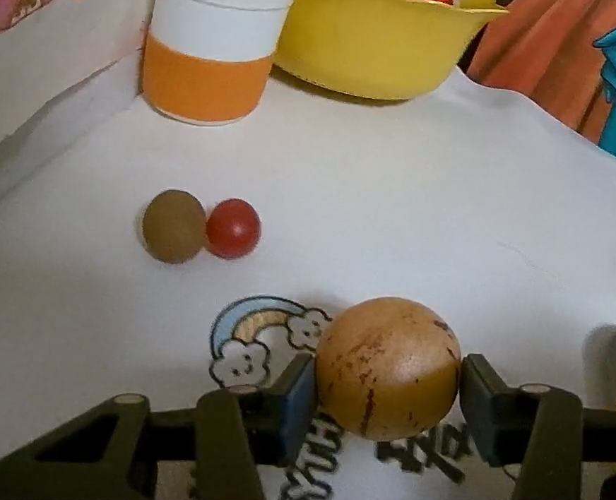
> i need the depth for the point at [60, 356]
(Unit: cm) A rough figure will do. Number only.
16
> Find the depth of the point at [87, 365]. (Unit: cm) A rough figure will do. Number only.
16
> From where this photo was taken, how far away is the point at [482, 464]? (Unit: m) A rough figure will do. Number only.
0.17
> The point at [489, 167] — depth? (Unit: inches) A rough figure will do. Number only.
14
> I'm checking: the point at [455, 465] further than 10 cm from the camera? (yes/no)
yes
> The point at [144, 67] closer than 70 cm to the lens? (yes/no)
yes
